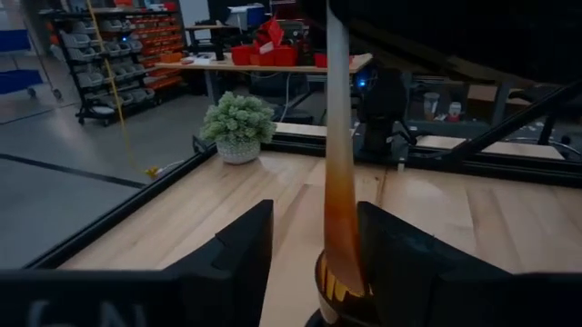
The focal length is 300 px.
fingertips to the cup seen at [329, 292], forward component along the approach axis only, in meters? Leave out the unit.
0.084
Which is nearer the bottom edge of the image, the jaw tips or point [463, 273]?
point [463, 273]
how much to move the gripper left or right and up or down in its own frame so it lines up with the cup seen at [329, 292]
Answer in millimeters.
right: 18; down: 114
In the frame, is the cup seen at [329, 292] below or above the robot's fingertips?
below
